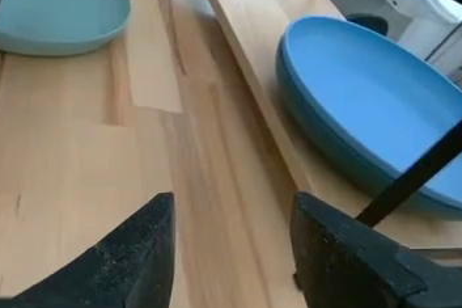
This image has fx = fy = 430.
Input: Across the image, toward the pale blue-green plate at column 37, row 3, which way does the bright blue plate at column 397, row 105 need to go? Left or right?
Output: left
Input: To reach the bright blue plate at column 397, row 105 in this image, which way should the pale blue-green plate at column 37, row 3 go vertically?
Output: down
